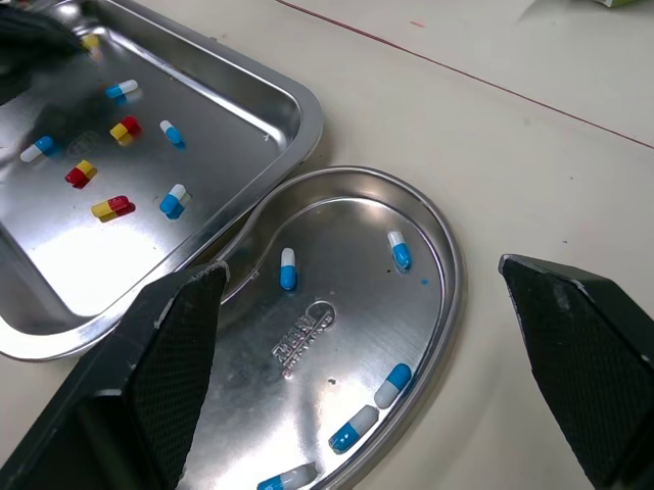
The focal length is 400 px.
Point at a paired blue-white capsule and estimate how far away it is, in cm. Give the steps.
Position in the image: (399, 245)
Opposite edges: (393, 231), (406, 270)
Size in the image = √((406 − 393)² + (270 − 231)²) = 41 px
Real size ≈ 2.1 cm
Depth = focal length × real size ÷ size in the image = 400 × 2.1 ÷ 41 = 20.5 cm
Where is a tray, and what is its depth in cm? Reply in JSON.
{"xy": [74, 270], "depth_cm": 22.0}
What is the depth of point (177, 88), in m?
0.295
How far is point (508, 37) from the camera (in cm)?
27.7
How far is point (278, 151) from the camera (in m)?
0.247
